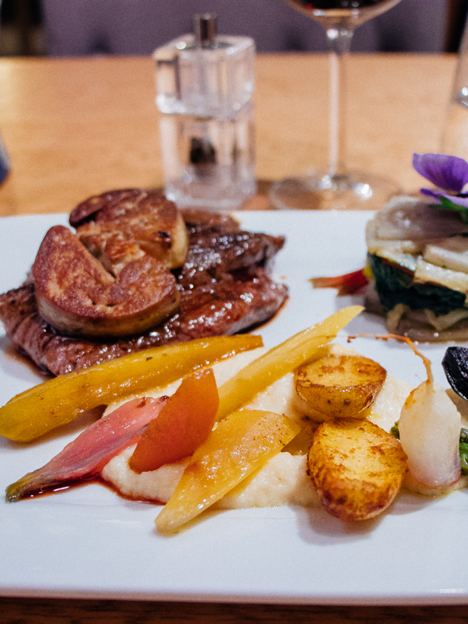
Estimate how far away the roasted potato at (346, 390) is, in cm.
32.7
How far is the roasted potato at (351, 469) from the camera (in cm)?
29.4
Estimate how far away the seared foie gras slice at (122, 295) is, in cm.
36.4
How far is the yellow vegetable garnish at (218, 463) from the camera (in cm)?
30.4
